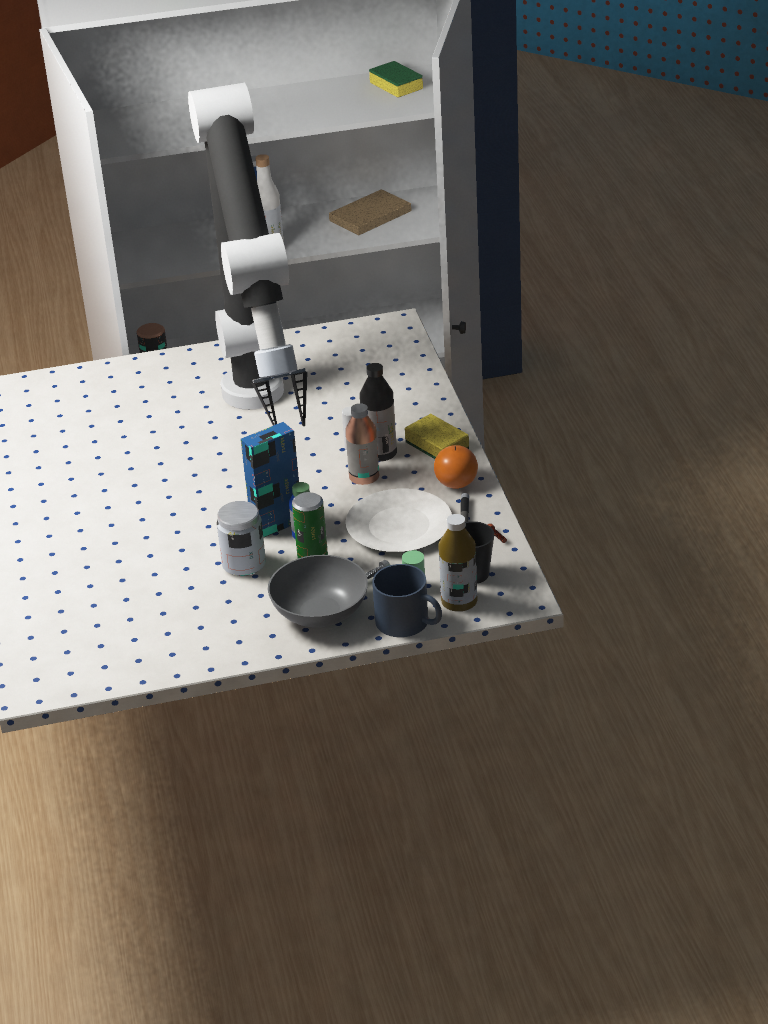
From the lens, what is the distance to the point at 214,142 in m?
3.574

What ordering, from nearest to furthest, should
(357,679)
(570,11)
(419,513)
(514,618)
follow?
(514,618) < (419,513) < (357,679) < (570,11)

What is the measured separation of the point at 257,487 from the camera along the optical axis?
3.510 m

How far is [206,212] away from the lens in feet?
15.570

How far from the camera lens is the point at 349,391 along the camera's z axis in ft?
12.957

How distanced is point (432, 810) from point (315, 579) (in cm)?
77.8

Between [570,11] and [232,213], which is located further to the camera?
[570,11]

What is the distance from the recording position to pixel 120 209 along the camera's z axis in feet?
15.407

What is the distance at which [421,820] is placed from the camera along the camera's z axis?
3993mm

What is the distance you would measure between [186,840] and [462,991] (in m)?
0.669

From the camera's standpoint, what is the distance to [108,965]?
12.246 feet

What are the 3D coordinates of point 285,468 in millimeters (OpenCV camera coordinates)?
(-172, -76, 3526)

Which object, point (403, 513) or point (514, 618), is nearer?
point (514, 618)

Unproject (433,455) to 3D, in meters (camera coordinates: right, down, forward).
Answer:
(0.092, -0.105, 3.740)

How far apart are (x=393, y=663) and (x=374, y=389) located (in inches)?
35.61

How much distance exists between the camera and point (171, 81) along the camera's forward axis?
14.904 ft

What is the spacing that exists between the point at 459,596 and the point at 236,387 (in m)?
0.792

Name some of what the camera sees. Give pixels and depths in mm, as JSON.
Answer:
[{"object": "sponge", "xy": [434, 435], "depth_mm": 3748}, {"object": "plate", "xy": [398, 520], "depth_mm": 3589}]
